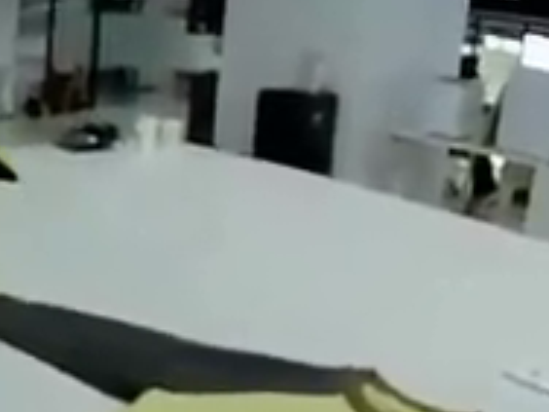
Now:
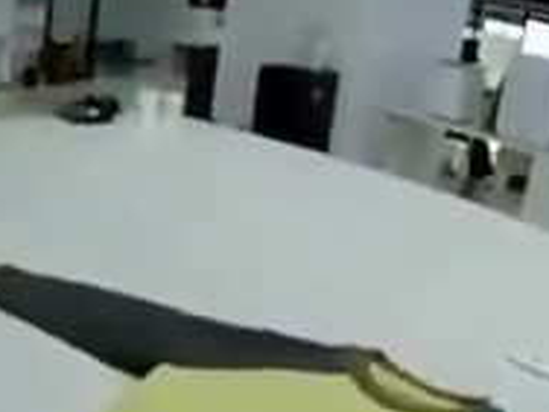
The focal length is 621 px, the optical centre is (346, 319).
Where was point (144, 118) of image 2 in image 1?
[143, 145]
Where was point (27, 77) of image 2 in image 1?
[30, 107]
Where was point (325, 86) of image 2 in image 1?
[325, 108]
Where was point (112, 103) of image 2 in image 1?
[111, 131]
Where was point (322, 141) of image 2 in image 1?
[324, 164]
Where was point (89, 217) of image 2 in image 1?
[85, 245]
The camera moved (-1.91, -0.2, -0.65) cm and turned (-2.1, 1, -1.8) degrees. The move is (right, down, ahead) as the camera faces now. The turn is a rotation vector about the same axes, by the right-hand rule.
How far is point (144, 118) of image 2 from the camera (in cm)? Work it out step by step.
Match in image 1: (143, 145)
Lens distortion: too large to triangulate
Depth ≈ 166.8 cm
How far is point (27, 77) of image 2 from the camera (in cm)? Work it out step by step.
Match in image 1: (30, 107)
Lens distortion: too large to triangulate
Depth ≈ 502.4 cm
